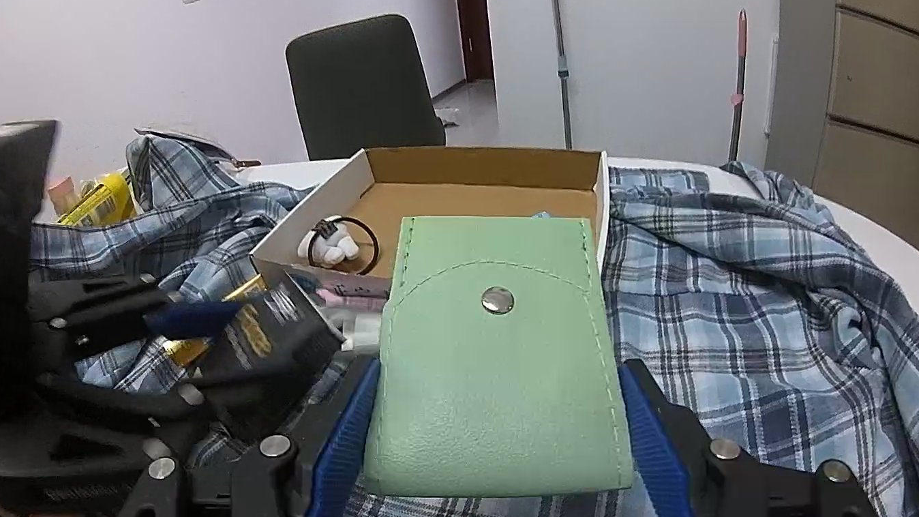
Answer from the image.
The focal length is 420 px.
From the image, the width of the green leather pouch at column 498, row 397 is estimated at 7cm.
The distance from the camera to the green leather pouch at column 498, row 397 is 11cm.
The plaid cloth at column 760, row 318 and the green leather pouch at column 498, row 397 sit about 21cm from each other.
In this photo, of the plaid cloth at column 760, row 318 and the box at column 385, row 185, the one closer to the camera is the plaid cloth.
